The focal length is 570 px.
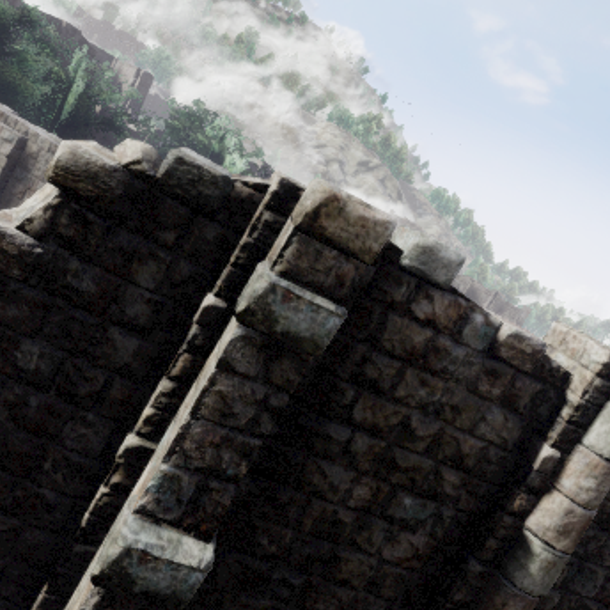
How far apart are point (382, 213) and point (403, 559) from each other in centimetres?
453

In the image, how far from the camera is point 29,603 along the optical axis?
671 cm

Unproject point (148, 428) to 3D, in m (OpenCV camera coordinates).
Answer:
(-1.56, 1.25, 6.03)

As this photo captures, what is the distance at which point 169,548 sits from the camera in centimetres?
498

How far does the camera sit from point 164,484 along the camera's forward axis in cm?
516

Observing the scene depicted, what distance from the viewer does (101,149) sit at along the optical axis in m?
5.95

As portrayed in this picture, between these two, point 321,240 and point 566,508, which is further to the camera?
point 566,508

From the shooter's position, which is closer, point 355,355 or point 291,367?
point 291,367

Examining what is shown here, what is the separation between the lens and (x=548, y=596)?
6.96 metres

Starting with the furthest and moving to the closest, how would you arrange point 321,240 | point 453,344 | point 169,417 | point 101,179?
point 453,344, point 169,417, point 101,179, point 321,240

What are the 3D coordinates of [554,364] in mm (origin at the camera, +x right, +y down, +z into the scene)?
(3028, 718, 6594)

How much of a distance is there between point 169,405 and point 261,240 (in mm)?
1935

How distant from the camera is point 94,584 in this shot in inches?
193

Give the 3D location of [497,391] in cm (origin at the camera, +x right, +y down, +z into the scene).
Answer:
(232, 103, 661)

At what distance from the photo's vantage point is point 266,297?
485 cm

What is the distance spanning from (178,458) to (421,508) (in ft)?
10.8

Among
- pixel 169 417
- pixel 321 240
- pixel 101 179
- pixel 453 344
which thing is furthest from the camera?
pixel 453 344

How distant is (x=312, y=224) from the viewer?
483 cm

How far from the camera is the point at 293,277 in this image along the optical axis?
500cm

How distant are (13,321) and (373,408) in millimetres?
3833

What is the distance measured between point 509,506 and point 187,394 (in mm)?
4026

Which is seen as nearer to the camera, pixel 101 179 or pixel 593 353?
pixel 101 179

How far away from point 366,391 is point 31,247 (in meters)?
3.71
